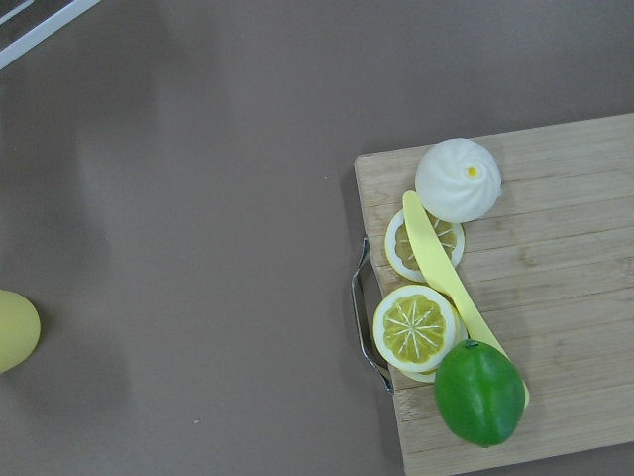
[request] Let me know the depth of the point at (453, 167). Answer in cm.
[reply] 31.0 centimeters.
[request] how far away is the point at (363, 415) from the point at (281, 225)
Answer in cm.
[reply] Looks like 15.5 centimeters.
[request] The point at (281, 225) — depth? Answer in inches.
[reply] Estimated at 14.0 inches.
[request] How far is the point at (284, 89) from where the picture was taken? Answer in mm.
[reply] Estimated at 368 millimeters.
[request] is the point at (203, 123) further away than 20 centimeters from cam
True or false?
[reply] True
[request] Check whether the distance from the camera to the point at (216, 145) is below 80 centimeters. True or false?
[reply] True
